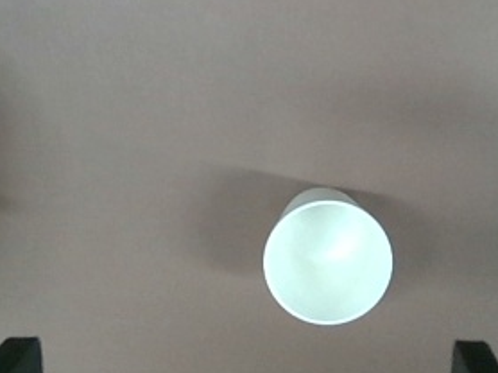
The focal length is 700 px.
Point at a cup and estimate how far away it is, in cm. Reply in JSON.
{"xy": [326, 250], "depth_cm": 42.9}
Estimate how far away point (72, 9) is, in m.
0.480
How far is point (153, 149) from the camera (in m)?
0.492
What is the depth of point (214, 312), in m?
0.507
